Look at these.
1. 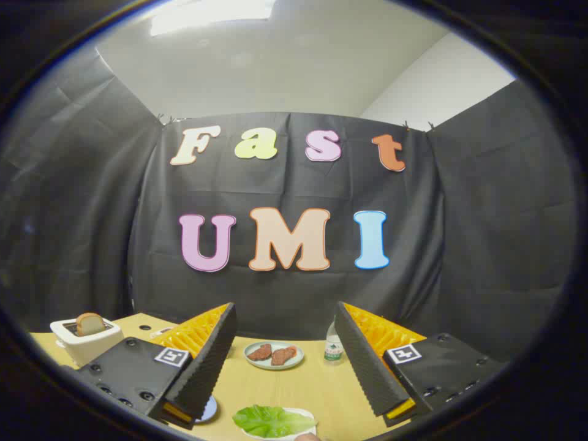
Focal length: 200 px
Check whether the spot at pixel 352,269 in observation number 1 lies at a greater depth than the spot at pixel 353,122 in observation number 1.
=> no
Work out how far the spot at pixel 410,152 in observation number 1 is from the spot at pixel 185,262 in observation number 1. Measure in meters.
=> ~1.355 meters
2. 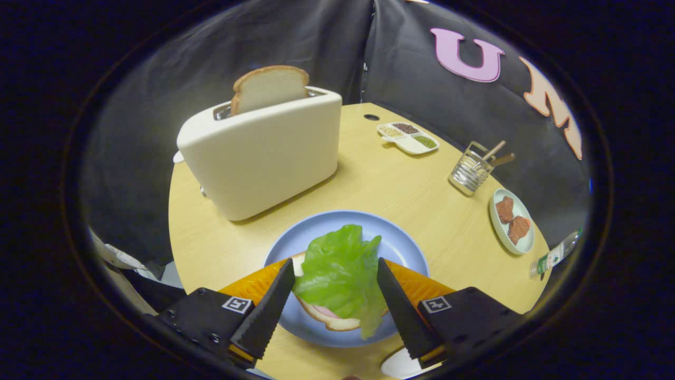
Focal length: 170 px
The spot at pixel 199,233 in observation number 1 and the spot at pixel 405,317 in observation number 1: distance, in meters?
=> ~1.100 meters
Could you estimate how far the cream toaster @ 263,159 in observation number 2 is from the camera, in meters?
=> ~0.177 meters
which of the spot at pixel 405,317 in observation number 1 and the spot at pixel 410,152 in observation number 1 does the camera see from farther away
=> the spot at pixel 410,152 in observation number 1
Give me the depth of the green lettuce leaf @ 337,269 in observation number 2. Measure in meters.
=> ~0.146 meters
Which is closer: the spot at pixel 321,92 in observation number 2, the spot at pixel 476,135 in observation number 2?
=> the spot at pixel 321,92 in observation number 2
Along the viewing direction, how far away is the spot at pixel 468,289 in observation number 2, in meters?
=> ~0.065 meters
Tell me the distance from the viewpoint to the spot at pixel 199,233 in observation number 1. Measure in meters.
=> ~0.883 meters
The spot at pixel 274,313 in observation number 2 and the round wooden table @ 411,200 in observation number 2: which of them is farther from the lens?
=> the round wooden table @ 411,200 in observation number 2
